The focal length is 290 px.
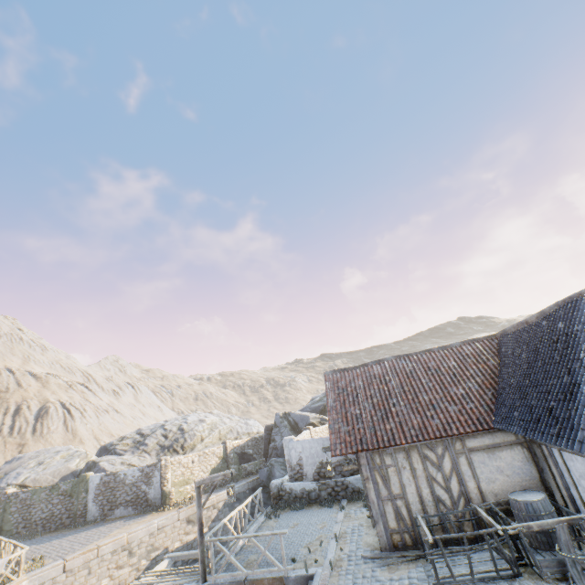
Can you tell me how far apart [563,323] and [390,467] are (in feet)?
22.1

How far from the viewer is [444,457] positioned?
9.55 m

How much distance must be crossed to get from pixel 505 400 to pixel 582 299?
376cm

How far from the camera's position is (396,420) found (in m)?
10.6

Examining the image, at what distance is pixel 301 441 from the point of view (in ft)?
55.8

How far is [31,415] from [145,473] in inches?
1651

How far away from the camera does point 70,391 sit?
59438 millimetres

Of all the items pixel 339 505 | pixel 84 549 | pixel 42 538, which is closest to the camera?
pixel 339 505

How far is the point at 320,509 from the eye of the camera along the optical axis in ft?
46.8

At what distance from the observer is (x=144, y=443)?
3000 centimetres

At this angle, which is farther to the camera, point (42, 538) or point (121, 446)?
point (121, 446)

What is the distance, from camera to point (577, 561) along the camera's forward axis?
6.23 metres

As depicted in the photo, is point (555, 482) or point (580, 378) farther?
point (555, 482)

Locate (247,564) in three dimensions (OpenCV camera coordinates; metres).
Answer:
(-1.61, 9.65, 10.38)

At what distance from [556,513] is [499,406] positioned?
2.84 metres

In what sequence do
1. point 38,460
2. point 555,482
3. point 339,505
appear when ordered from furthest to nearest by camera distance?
1. point 38,460
2. point 339,505
3. point 555,482

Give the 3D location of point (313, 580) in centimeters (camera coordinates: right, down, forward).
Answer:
(60, 843, 855)

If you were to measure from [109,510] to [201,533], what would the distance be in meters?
16.8

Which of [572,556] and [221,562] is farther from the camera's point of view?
[221,562]

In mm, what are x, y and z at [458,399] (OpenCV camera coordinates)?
(6026, 3901, 10625)

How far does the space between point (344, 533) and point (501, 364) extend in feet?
29.0

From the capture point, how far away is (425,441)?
978cm

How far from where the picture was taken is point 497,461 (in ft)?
30.1
